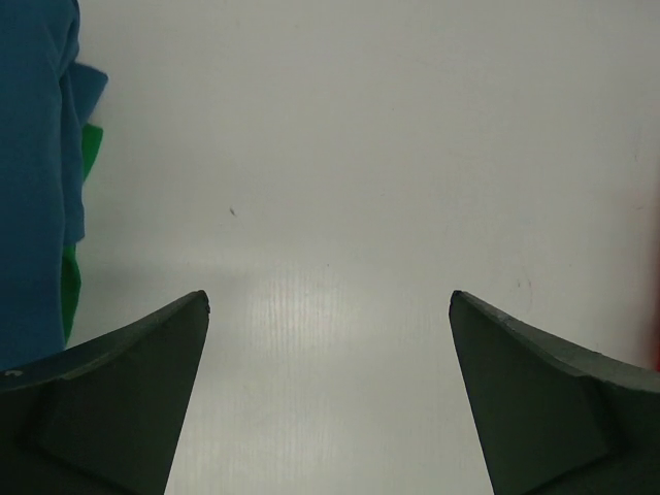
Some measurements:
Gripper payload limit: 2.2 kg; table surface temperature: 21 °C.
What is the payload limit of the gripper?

2.2 kg

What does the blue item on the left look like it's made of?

It looks like soft fabric.

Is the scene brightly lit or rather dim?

It is rather dim, with a soft, muted light across the pale surface.

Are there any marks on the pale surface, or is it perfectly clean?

It has a few small dark specks and faint marks on it.

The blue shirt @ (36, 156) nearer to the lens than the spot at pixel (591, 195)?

yes

